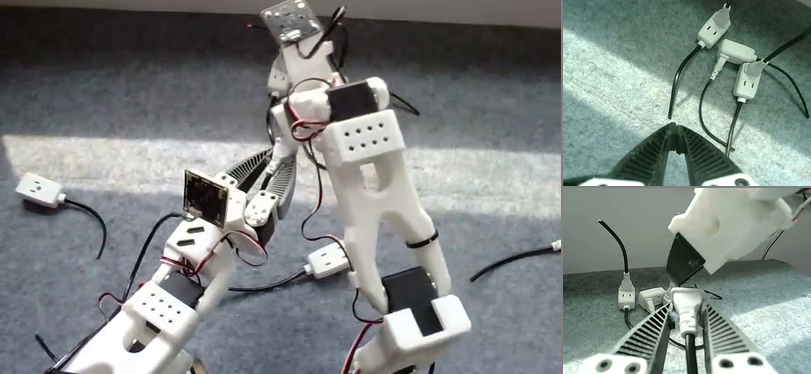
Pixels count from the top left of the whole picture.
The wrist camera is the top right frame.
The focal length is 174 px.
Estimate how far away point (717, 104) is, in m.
0.260
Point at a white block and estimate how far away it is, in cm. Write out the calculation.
Position in the image: (736, 51)
Opposite edges: (718, 47), (755, 60)
Apparent size = √((755 - 718)² + (60 - 47)²) = 39 px
Real size ≈ 5.7 cm
Distance = focal length × real size / apparent size = 174 × 5.7 / 39 = 25.4 cm
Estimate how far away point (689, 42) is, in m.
0.264
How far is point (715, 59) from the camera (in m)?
0.266
